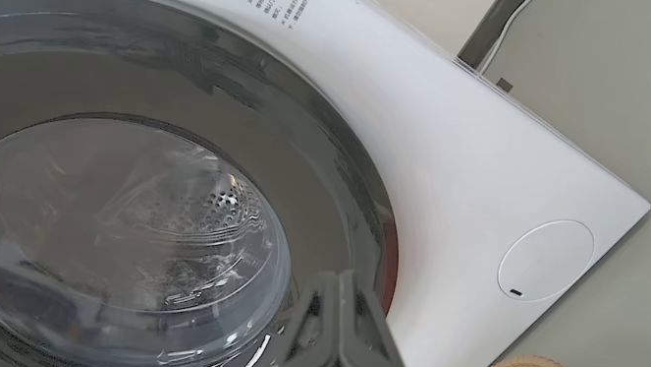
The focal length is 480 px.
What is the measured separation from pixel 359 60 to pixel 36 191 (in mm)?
313

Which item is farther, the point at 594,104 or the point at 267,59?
the point at 594,104

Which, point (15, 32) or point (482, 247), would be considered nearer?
point (15, 32)

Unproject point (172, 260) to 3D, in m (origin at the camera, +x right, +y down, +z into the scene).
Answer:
(-0.166, 0.083, 0.518)

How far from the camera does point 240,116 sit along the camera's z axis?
36.9cm

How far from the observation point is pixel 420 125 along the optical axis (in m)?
0.432

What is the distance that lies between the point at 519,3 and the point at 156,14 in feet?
3.002

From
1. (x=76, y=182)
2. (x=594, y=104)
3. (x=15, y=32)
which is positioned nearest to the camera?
(x=15, y=32)

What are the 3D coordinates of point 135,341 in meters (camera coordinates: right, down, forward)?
(-0.215, 0.179, 0.532)

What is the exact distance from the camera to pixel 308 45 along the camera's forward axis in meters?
0.387

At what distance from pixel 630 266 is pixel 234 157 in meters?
0.466

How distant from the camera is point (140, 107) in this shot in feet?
1.198

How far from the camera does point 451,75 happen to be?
1.366ft

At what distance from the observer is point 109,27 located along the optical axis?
331 mm

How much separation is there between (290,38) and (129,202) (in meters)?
0.231

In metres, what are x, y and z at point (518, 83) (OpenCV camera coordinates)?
(0.362, -0.185, 0.921)

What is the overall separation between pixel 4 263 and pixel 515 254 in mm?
525

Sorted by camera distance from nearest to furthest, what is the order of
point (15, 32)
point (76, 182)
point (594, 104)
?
point (15, 32)
point (76, 182)
point (594, 104)

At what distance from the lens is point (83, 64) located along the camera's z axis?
1.129 ft

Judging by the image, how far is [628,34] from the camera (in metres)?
0.722

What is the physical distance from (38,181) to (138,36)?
196mm

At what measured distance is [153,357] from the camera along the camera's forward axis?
533 millimetres

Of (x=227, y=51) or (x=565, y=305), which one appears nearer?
(x=227, y=51)
